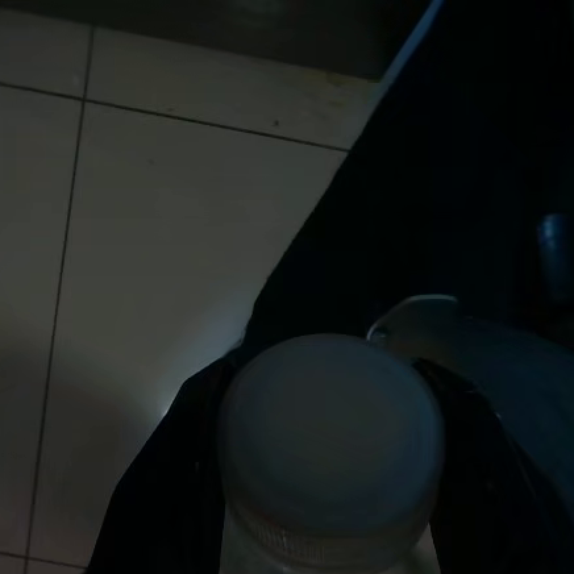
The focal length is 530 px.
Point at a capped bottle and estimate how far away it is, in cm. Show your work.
Position in the image: (332, 448)
Opposite edges: (221, 482), (439, 482)
Size in pixels = 439 − 221 = 218 px
True size ≈ 3.3 cm
Depth = focal length × true size ÷ size in pixels = 530 × 3.3 ÷ 218 = 8.0 cm
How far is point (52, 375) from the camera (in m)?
0.689
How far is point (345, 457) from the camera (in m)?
0.081
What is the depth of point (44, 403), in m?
0.703
